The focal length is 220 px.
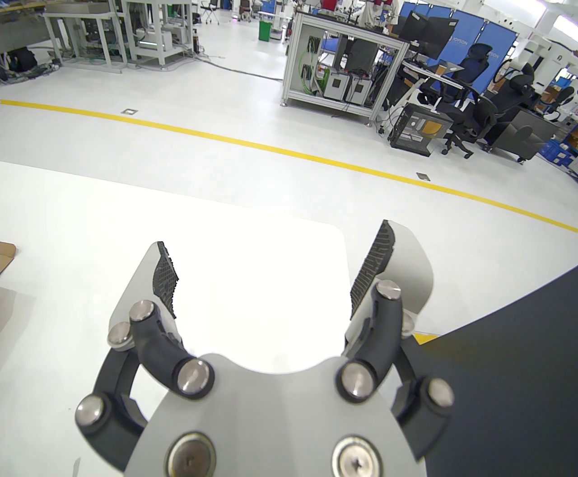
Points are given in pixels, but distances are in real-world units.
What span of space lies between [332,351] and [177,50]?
4.35 metres

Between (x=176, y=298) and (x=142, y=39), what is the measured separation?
4213 mm

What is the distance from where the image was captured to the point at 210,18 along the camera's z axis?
262.01 inches

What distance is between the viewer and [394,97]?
241.1 cm

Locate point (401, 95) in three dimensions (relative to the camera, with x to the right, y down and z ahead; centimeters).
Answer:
(138.4, -154.9, 232.6)

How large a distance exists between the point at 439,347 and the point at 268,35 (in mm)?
7449

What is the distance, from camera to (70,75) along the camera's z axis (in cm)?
253.9

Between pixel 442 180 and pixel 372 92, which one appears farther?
pixel 372 92

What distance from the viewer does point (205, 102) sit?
238.5 centimetres

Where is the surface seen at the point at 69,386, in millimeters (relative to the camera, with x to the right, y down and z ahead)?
(-232, 170, 222)

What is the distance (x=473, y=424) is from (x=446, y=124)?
263.5 cm

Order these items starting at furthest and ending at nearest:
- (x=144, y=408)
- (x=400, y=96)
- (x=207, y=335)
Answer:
(x=400, y=96), (x=207, y=335), (x=144, y=408)

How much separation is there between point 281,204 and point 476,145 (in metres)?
3.47

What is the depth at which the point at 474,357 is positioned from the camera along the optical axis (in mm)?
597

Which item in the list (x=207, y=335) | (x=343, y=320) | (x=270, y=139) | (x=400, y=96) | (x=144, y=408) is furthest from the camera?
(x=400, y=96)

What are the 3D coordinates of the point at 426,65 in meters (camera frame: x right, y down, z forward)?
(1.560, -1.769, 2.109)

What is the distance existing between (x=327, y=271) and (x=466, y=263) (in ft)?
5.06

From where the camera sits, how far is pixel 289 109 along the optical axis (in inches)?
102.69

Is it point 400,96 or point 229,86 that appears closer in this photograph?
point 400,96

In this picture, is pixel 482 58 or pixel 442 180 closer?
pixel 442 180

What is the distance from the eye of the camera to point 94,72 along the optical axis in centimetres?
265.9

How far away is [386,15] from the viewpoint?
2239 mm

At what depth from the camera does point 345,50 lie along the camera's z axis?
2.58 metres
